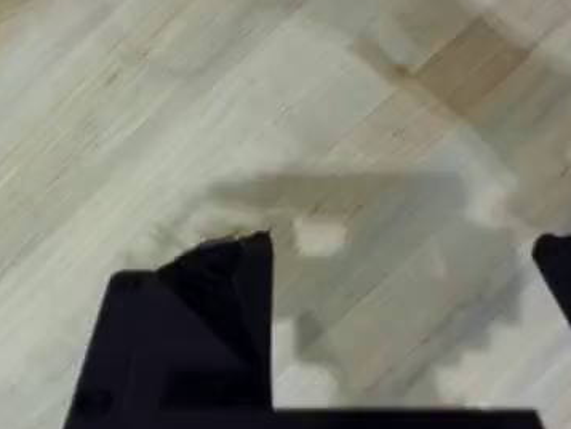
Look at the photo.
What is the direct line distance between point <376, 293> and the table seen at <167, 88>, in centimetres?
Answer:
From point <376, 293> to the table seen at <167, 88> it is 20.8 centimetres.
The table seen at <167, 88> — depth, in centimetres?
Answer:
Seen from the camera, the table seen at <167, 88> lies at a depth of 41.7 centimetres.
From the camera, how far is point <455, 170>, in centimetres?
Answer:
The distance between the lens and point <455, 170> is 40.6 centimetres.
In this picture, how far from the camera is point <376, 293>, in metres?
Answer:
Along the camera's viewing axis, point <376, 293> is 0.404 metres out.
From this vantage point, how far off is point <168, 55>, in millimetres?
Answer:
The distance between the lens and point <168, 55> is 418 millimetres.
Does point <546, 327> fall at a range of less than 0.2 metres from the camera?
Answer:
no
